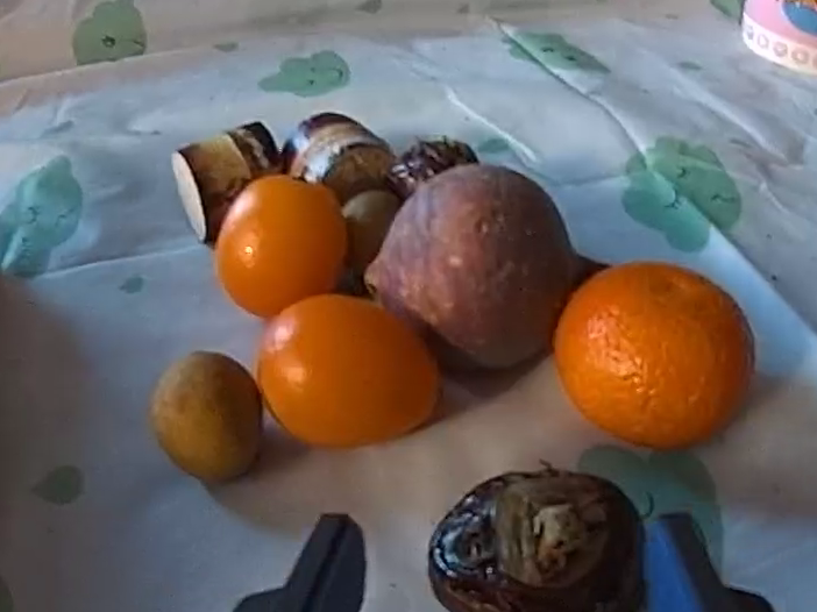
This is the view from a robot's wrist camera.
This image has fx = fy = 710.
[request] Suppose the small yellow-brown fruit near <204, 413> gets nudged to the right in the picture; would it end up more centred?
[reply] yes
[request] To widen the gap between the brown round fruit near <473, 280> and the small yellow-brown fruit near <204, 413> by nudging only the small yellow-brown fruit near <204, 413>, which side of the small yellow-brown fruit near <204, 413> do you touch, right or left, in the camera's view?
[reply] right
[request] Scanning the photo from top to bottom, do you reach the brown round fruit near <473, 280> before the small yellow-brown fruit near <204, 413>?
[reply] yes
